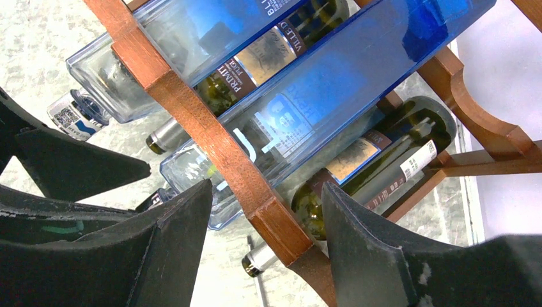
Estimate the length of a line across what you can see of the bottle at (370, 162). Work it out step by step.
True size ≈ 6.9 cm
Edges: (354, 142), (394, 190)
Size in pixels = sqrt((394 - 354)^2 + (190 - 142)^2) = 62 px
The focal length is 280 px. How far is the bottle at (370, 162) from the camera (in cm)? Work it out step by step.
Distance from the camera = focal length * true size / size in pixels = 280 * 6.9 / 62 = 31.2 cm
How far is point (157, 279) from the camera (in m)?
0.084
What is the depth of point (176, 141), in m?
0.345
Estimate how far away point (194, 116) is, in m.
0.129
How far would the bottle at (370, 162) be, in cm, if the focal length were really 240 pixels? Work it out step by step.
Distance from the camera = focal length * true size / size in pixels = 240 * 6.9 / 62 = 26.7 cm
